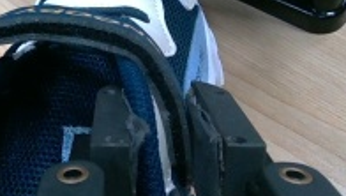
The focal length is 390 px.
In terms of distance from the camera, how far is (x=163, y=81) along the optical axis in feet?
0.314

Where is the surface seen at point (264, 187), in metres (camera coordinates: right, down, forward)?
(0.016, 0.016, 0.073)

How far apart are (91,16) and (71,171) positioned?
0.040m

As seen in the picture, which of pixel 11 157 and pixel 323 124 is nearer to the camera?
pixel 11 157

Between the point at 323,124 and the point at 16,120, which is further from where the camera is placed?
the point at 323,124

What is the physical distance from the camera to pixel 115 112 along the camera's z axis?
0.088 m

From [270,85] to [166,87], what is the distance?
4.82 inches

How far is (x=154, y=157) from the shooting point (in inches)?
3.64

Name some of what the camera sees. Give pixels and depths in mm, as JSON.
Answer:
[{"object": "strap", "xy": [46, 27], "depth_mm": 91}]

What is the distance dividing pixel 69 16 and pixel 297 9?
16.1 cm

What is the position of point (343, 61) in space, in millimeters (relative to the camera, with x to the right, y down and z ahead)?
(87, -19, 210)

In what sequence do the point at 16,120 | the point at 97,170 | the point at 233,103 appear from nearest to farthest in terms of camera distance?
the point at 97,170 → the point at 233,103 → the point at 16,120

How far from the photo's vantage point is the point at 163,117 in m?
0.098

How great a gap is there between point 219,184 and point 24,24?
0.059 metres

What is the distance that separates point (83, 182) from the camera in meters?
0.067

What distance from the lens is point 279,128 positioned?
7.61 inches

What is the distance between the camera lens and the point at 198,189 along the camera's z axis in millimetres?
94

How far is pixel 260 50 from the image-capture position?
0.221m
